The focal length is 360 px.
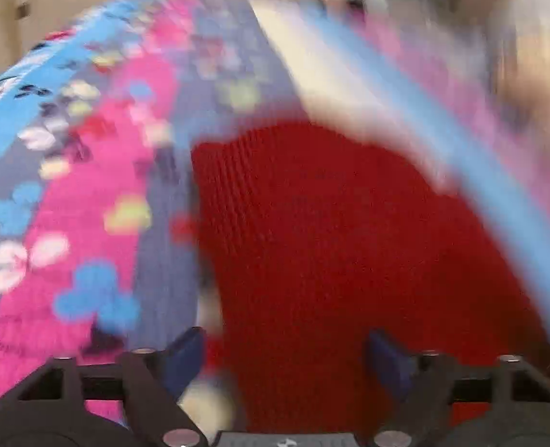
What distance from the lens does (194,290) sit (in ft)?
0.874

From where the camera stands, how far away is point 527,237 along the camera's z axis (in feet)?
1.338

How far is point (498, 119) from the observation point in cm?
80.5

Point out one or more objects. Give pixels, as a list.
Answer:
- red knit [324,238]

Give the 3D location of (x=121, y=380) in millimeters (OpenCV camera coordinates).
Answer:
(-41, 40, 81)

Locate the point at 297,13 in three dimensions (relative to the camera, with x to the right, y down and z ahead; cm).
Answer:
(7.5, -79.1, 118.5)

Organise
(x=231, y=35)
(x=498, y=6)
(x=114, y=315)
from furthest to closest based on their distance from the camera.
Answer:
(x=498, y=6)
(x=231, y=35)
(x=114, y=315)

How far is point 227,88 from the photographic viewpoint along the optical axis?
552 millimetres

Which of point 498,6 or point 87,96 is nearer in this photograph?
point 87,96

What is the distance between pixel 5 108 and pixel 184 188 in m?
0.373

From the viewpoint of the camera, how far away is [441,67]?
1065mm

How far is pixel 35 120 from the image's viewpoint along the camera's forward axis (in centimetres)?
41.0

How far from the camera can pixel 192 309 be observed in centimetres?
25.3

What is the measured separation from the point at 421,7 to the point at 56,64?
2.110m

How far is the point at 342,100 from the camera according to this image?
1.983ft

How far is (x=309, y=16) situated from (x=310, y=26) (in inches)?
7.64

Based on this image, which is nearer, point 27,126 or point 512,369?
point 512,369

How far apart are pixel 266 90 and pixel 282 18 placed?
68.7cm
